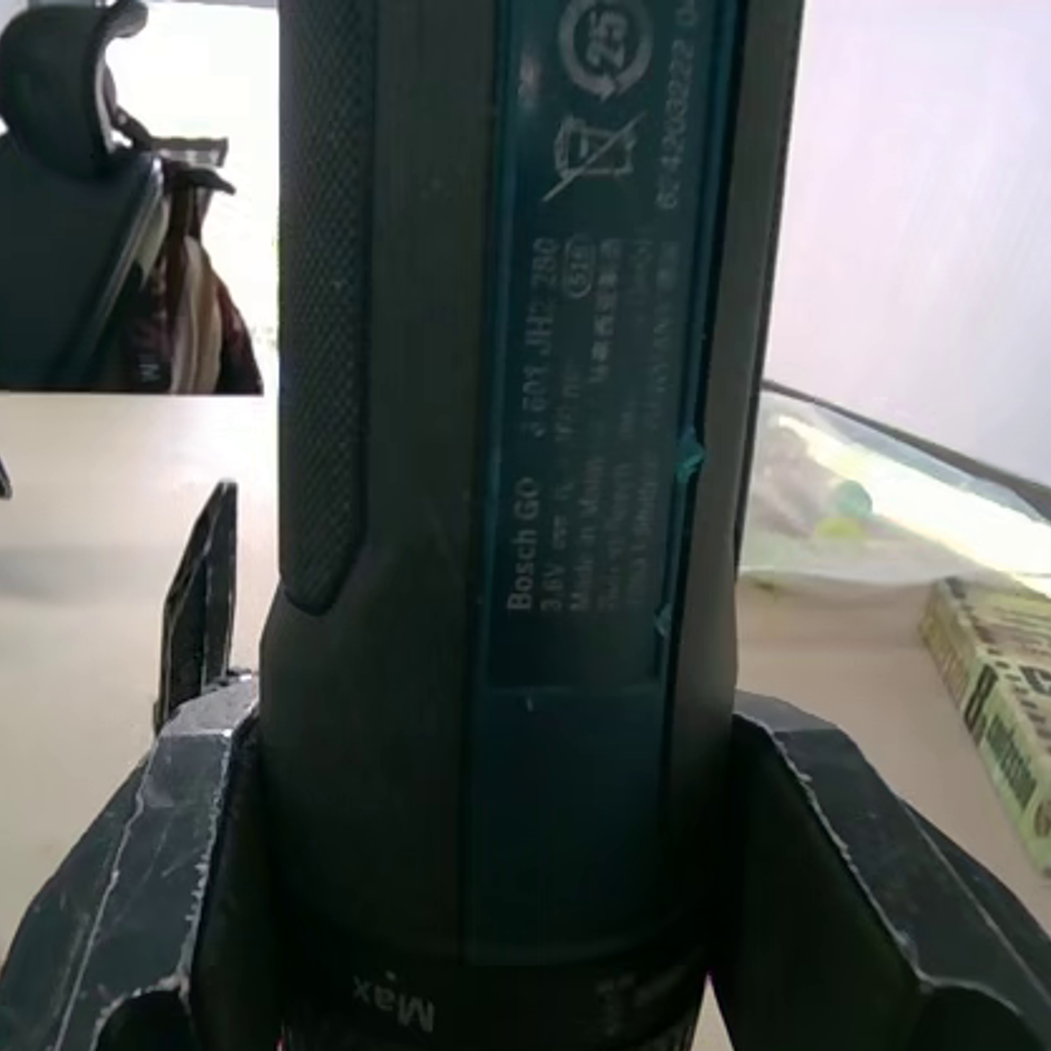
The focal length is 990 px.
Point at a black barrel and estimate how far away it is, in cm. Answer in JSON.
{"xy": [499, 478], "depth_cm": 6.1}
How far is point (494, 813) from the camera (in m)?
0.067
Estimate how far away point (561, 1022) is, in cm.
7.2
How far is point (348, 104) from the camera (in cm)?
6.0
